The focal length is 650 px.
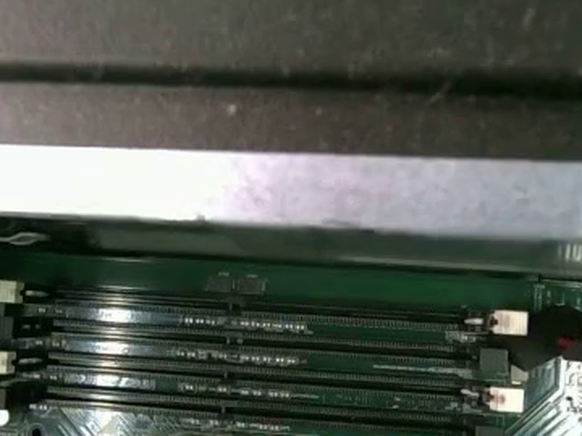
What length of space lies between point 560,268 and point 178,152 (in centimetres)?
15.6

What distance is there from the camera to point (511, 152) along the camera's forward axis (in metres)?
0.044

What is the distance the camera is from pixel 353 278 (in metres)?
0.191

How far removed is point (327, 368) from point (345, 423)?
0.055 ft

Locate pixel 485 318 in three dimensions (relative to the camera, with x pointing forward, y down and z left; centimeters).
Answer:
(17.3, 2.8, -5.3)

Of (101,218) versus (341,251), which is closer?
(101,218)

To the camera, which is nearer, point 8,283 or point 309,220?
point 309,220

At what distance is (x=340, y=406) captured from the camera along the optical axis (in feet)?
0.607

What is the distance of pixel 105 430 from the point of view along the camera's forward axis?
193 millimetres

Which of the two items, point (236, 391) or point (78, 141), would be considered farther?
point (236, 391)

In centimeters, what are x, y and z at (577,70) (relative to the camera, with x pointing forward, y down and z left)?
(4.4, -1.0, -1.9)

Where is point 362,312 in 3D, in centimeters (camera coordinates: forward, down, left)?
(18.9, 2.8, -2.1)

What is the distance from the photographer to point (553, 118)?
0.044 m

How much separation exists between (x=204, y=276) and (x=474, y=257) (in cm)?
8.0

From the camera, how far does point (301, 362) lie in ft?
0.619

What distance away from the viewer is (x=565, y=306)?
0.583 ft

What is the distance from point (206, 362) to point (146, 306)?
0.025 m

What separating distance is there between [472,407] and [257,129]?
0.513 feet

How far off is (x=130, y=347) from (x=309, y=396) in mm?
57

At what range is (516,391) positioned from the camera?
0.165 m

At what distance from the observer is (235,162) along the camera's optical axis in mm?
46
